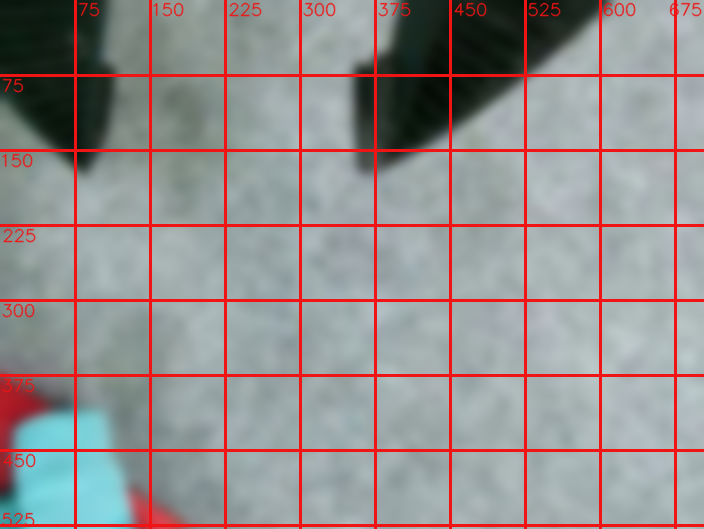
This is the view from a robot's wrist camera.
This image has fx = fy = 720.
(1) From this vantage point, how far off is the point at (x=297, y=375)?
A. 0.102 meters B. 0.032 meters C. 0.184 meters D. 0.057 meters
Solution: C. 0.184 meters
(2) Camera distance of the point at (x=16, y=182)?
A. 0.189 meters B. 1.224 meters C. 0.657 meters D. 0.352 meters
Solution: A. 0.189 meters
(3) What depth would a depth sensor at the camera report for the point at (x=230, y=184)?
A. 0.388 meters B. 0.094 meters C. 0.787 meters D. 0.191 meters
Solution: D. 0.191 meters
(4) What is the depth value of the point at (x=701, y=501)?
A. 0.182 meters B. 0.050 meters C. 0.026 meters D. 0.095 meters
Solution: A. 0.182 meters
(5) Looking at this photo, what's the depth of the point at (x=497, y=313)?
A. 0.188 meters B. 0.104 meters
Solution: A. 0.188 meters
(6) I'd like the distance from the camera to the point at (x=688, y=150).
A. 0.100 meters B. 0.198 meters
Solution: B. 0.198 meters
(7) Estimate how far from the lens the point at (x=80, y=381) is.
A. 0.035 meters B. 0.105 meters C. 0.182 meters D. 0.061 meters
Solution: C. 0.182 meters
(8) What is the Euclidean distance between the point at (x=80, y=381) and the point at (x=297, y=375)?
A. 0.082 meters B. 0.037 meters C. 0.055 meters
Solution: C. 0.055 meters
